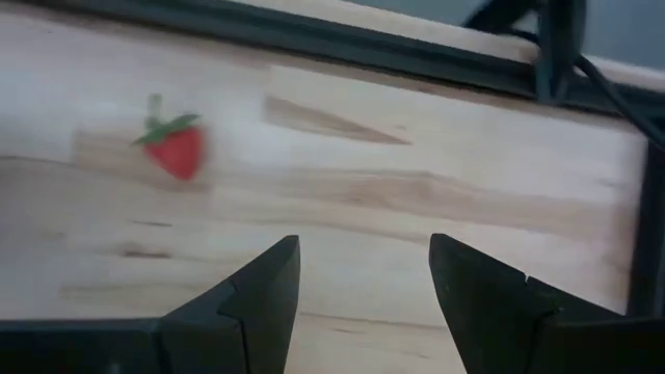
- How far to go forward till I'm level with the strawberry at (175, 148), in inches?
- 3.9 inches forward.
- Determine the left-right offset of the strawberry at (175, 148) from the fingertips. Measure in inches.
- 4.1 inches left, roughly.
